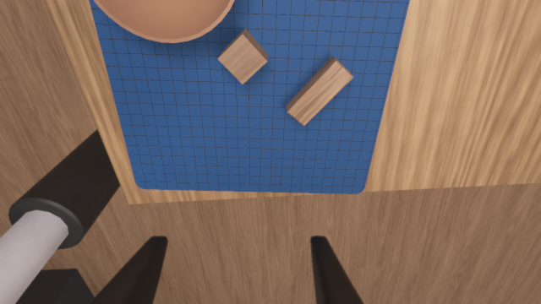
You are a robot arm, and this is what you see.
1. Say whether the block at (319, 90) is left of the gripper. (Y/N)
N
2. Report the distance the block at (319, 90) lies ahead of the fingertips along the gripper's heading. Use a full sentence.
In the gripper's forward direction, the gap from the tips to the block at (319, 90) measures 21.2 cm.
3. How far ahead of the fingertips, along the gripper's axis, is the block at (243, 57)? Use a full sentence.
The remaining forward travel before the fingers are even with the block at (243, 57) is 20.1 cm.
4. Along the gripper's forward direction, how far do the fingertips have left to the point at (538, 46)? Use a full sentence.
The gripper's remaining advance to be level with the point at (538, 46) is 23.6 cm.
